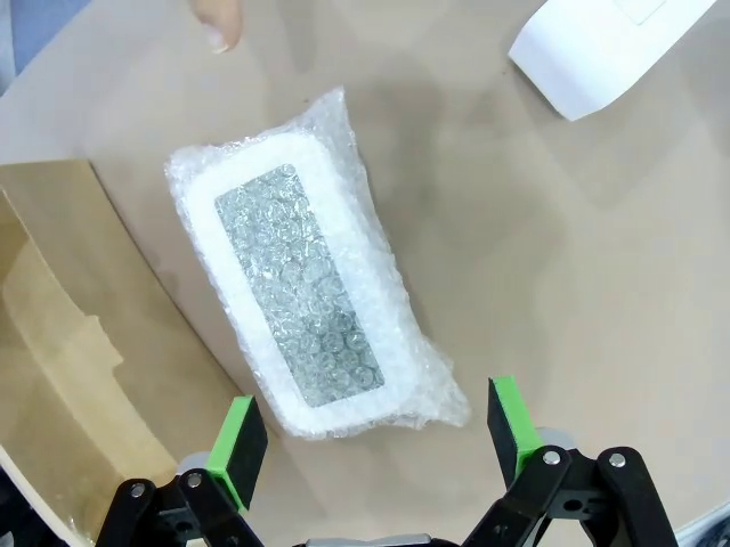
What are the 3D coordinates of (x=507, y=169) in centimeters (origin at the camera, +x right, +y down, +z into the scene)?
(7.4, -5.9, 20.8)

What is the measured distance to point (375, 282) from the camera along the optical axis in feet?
0.580

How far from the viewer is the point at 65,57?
217mm

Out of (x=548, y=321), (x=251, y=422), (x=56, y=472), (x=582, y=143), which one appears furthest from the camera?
(x=56, y=472)

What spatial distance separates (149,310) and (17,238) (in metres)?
0.147

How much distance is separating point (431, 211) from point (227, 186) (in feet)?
0.350

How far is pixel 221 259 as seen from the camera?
17.9 centimetres

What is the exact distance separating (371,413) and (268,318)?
66 millimetres

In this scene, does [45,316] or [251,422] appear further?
[45,316]

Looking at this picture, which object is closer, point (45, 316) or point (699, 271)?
point (699, 271)

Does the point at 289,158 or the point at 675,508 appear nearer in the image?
the point at 289,158

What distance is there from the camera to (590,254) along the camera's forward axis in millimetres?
213

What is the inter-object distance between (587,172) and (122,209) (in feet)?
0.947

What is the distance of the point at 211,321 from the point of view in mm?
253

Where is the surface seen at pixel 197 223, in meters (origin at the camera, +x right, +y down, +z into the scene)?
(-0.078, -0.025, 0.177)

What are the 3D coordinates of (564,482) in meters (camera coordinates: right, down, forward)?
(0.049, 0.051, 0.087)

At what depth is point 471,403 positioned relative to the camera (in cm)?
24.6

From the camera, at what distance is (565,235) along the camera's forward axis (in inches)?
8.37

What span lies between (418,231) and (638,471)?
0.166 metres

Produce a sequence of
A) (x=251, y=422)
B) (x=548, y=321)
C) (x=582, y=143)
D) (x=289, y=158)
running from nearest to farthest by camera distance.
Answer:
1. (x=251, y=422)
2. (x=289, y=158)
3. (x=582, y=143)
4. (x=548, y=321)

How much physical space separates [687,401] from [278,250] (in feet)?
0.961

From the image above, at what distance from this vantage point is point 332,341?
0.606 ft

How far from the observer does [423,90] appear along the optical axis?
0.202 meters
